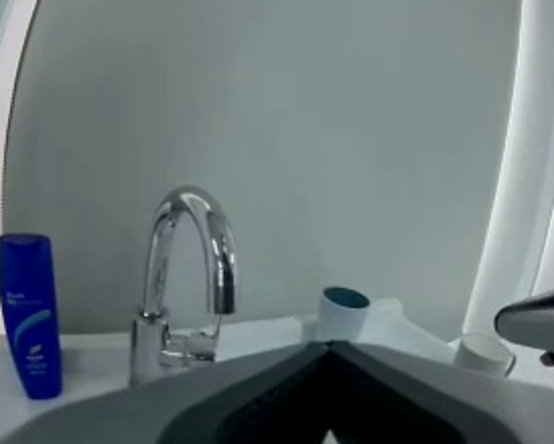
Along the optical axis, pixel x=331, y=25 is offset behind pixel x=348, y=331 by 97 mm.
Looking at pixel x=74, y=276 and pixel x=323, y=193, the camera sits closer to pixel x=74, y=276.
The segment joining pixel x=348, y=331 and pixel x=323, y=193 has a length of 301 mm.
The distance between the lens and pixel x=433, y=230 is 869 mm.
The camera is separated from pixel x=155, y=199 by 497 mm.
